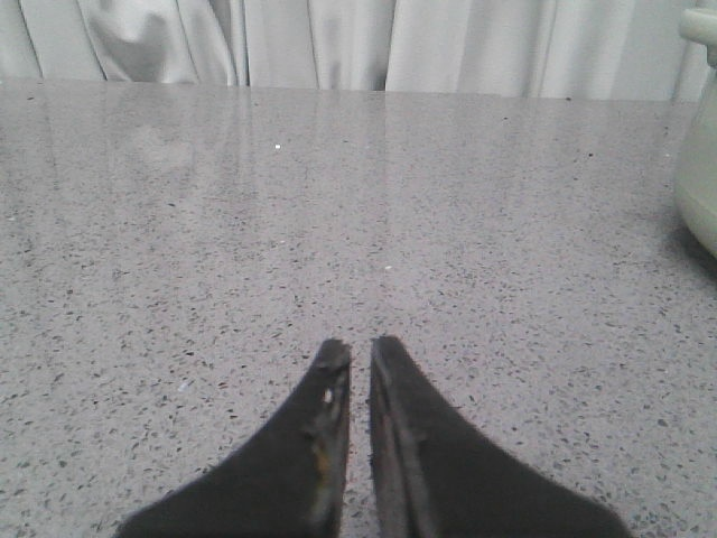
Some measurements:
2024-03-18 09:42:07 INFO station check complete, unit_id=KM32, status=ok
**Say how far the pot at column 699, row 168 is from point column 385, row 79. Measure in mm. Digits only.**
428

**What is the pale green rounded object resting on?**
On the speckled surface

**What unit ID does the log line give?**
The unit ID in the log line is KM32.

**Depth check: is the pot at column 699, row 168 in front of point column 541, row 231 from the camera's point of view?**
yep

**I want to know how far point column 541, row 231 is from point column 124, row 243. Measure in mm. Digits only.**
240

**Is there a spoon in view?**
No, there is no spoon in view.

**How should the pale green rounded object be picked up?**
Gently, with a steady grip

